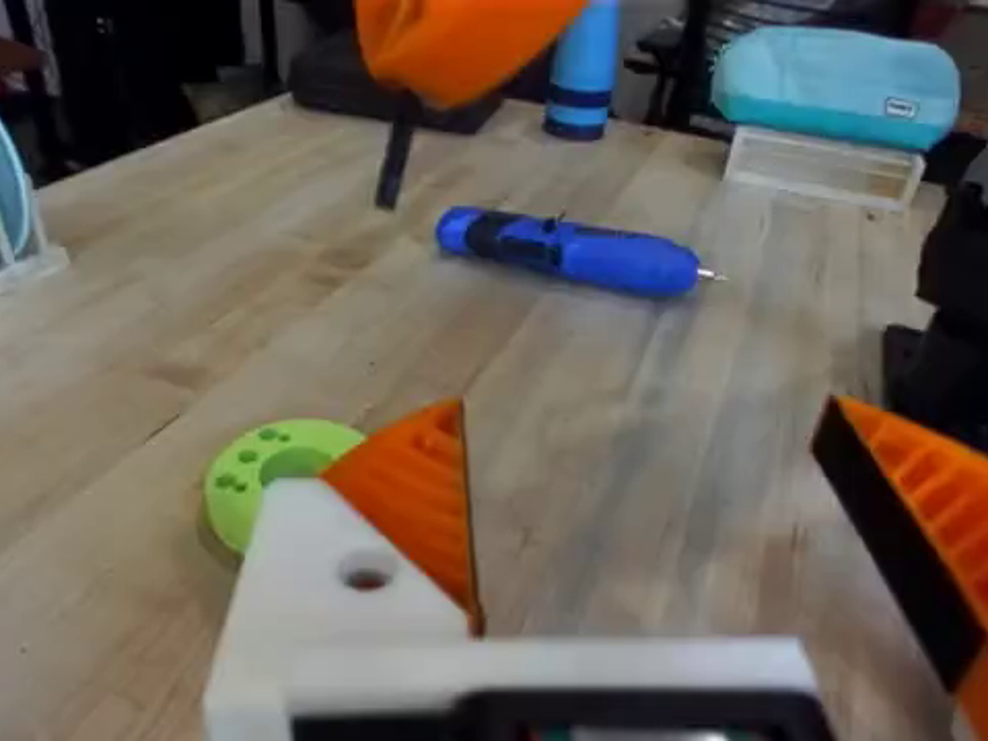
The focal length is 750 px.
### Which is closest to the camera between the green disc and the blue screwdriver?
green disc

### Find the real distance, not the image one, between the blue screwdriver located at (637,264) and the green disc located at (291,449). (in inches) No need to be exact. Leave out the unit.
12

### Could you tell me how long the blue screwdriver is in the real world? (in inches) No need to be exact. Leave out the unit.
9

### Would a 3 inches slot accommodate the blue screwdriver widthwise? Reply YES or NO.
YES

